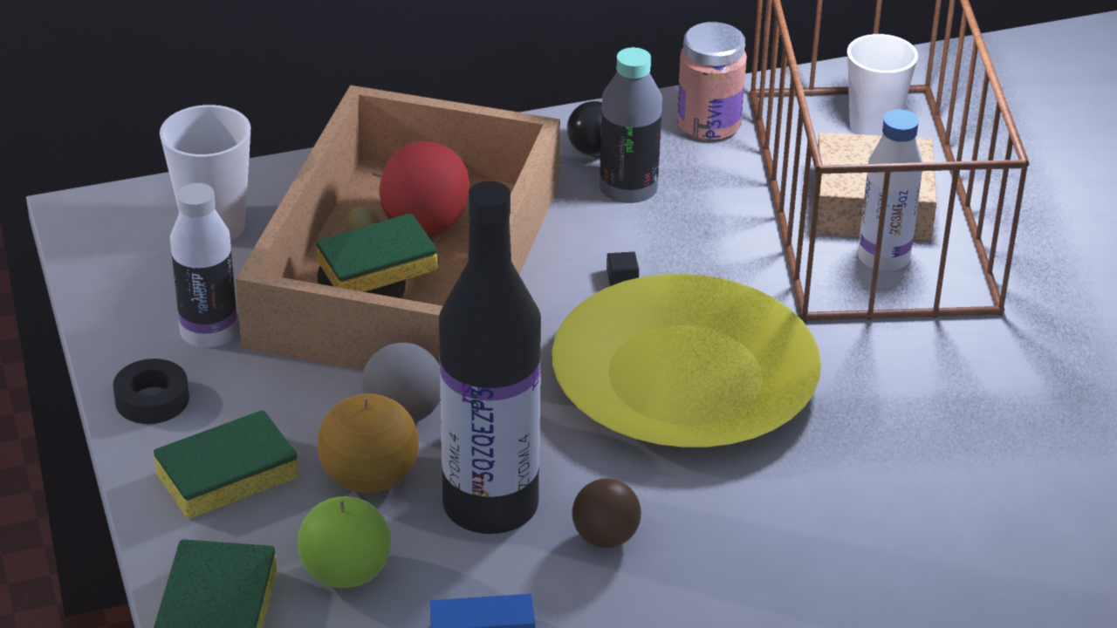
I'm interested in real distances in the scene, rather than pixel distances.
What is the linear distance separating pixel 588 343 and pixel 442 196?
196 mm

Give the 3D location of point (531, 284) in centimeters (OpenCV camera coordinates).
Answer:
(-2.3, -2.6, 213.2)

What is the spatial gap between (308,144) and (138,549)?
929 millimetres

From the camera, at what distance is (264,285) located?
6.585 feet

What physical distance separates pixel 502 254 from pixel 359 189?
51.1 centimetres

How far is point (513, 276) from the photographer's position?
176.7 centimetres

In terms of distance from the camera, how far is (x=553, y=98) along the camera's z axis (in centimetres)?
278.9

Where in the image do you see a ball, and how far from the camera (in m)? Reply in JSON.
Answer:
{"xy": [606, 513], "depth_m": 1.843}

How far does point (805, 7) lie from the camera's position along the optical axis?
282.2cm

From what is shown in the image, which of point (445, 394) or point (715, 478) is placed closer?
point (445, 394)

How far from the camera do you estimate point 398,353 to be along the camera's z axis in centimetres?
195.2

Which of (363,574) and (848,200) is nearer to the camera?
(363,574)

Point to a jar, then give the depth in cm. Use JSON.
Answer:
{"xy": [711, 81], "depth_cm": 225.8}

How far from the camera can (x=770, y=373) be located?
6.670 feet

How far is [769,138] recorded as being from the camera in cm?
227.5

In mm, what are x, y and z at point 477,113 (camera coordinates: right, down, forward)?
(-73, -182, 2204)

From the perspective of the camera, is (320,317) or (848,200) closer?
(320,317)

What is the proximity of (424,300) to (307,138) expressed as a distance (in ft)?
2.150

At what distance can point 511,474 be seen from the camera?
1.854 meters
